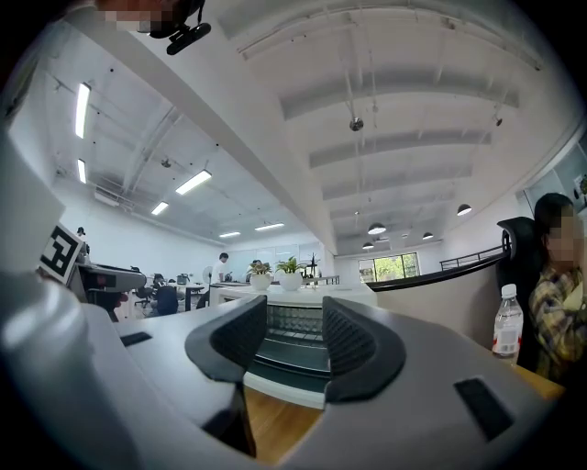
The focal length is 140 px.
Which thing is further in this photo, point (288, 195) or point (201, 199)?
point (201, 199)

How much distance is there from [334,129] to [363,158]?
106.9cm

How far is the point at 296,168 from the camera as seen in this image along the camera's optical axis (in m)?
2.381

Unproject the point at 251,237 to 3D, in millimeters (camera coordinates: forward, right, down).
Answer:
(6193, -1939, 286)

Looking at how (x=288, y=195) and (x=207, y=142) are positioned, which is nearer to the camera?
(x=288, y=195)

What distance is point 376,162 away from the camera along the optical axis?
2.981 m

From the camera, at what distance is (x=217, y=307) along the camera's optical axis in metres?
0.069

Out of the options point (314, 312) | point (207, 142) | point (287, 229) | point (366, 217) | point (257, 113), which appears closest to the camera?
point (314, 312)

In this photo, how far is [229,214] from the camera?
527.7cm

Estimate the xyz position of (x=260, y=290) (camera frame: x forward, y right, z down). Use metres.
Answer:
(0.335, -0.088, 0.153)

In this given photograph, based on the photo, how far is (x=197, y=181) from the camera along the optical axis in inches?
91.18

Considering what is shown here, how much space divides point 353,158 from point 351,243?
3.827m

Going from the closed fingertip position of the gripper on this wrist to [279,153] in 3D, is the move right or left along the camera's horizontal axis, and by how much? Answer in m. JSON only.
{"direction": "left", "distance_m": 0.194}

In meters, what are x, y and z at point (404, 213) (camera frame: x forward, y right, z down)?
(4.734, 4.494, -0.715)

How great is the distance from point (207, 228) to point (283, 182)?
5.904 m

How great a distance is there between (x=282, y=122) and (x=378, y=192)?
3.478 meters

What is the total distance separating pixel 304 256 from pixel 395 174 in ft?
13.510

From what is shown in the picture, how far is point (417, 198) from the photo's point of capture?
3.986m

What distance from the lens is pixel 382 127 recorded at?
2.161 m

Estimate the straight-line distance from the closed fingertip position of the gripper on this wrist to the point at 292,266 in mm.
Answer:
246

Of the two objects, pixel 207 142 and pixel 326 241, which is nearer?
pixel 207 142

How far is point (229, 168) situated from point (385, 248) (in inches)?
255.34

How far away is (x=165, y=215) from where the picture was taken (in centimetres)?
453.4

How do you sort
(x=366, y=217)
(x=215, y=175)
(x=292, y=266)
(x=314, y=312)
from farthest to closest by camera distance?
(x=366, y=217), (x=215, y=175), (x=314, y=312), (x=292, y=266)

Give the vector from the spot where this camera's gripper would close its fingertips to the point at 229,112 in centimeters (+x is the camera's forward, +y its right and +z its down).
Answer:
(78.9, -53.5, -105.4)

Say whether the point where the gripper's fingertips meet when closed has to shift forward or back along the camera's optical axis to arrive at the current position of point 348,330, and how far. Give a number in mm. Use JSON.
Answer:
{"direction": "back", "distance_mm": 41}

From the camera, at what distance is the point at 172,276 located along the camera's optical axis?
4.339m
